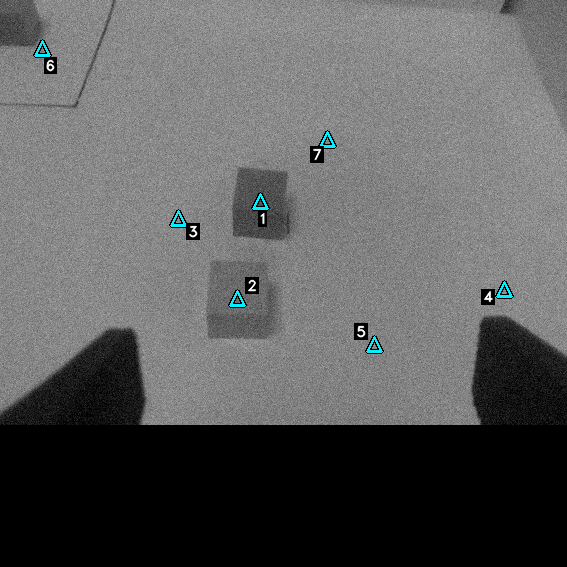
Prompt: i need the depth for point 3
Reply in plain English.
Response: It's roughly 0.448m from the lens.

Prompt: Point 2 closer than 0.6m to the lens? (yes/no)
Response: yes

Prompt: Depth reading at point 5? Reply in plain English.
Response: It's roughly 0.380m from the lens.

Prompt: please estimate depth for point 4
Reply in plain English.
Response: The depth is 0.413m.

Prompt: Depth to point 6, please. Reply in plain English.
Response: Roughly 0.594m.

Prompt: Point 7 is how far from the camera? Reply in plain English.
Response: About 0.518m from the camera.

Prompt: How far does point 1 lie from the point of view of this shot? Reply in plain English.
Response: Close to 0.408m.

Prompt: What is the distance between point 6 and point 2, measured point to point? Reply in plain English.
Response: I'd say 0.410m.

